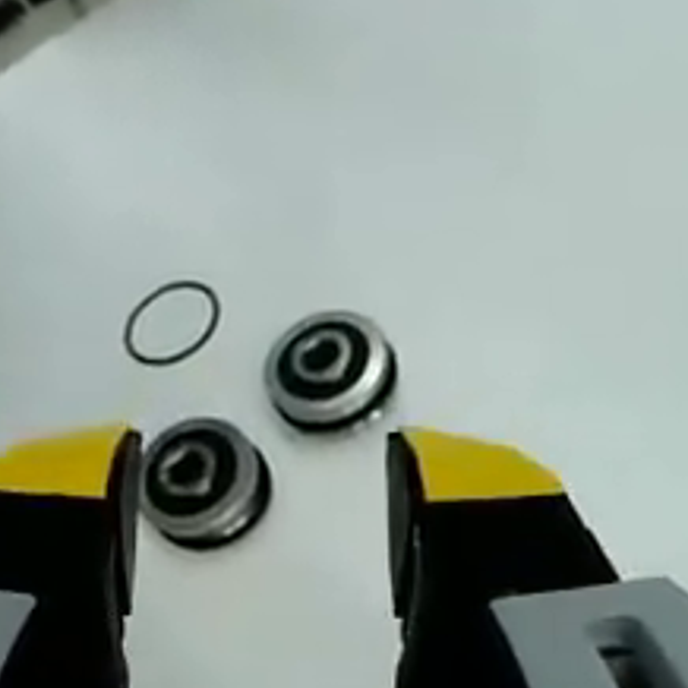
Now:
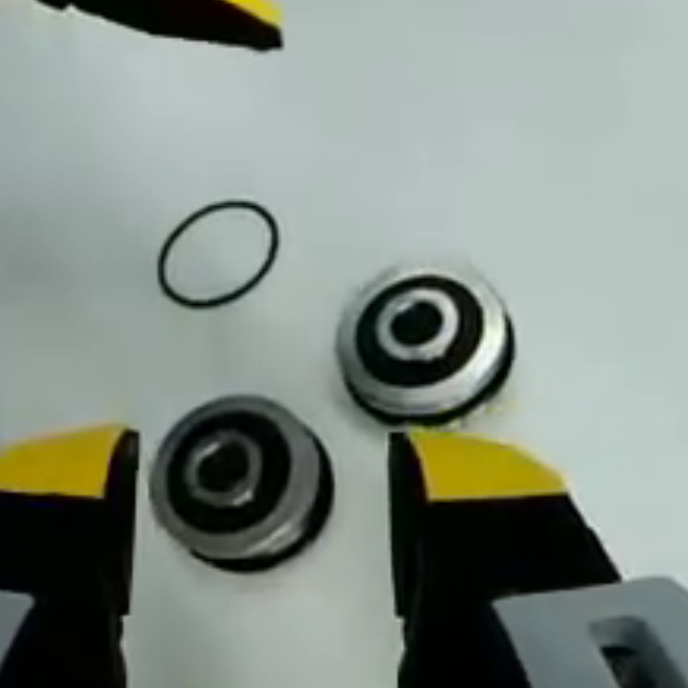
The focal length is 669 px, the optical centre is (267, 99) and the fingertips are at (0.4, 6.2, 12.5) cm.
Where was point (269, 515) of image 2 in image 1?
[219, 501]
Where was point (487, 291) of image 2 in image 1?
[373, 330]
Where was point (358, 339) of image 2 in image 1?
[279, 371]
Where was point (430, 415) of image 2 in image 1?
[337, 419]
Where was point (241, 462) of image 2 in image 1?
[200, 464]
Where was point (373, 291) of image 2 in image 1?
[290, 336]
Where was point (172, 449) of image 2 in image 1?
[152, 454]
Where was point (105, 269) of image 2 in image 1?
[81, 336]
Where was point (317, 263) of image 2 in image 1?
[249, 325]
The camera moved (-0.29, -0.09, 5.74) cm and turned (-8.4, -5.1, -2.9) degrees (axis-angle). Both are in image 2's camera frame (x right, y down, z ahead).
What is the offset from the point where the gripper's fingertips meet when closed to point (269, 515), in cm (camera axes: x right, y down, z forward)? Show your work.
In image 1: (219, 501)
Lens distortion: noticeable, but triangulation still works here
Corrected for the turn = (219, 501) rotated by (8.4, 5.1, 2.9) degrees = (264, 375)
Parallax in y = 375 - 515 = -140 px
Pixels from centre = 375 - 99 = 276 px
Depth = (focal length · move down - pixels from centre · move ahead) / parallax = (669 · (-0.09) - 276 · 5.74) / (-140) = (-60.21 - 1584.24) / (-140) = -1644.45 / (-140) = 11.7 cm
Right of the camera ≈ 0.0 cm
Down from the camera ≈ 8.4 cm
Offset = (right, down, depth) - fingertips = (0.0, 8.4, 11.7) - (0.4, 6.2, 12.5) = (-0.4, 2.2, -0.8) cm
Between the fingers? no
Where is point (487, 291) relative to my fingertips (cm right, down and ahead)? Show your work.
In image 1: (373, 330)
Lens distortion: too large to triangulate
Depth ≈ 14.4 cm
Right of the camera ≈ 5.1 cm
Down from the camera ≈ 4.4 cm
Offset = (right, down, depth) - fingertips = (5.1, 4.4, 14.4) - (0.4, 6.2, 12.5) = (4.7, -1.8, 1.9) cm
Between the fingers? no
